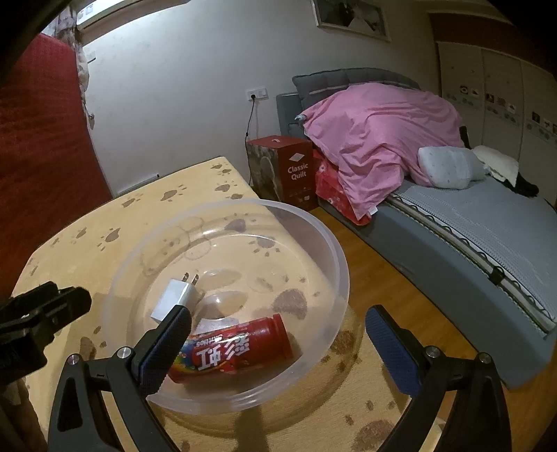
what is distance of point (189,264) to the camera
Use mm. About 233 millimetres
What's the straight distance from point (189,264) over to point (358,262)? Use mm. About 1041 millimetres
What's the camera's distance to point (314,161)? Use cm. About 138.2 centimetres
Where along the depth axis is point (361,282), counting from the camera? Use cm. About 102.3 centimetres
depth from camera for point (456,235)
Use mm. About 657 millimetres
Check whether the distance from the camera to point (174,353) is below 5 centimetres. No
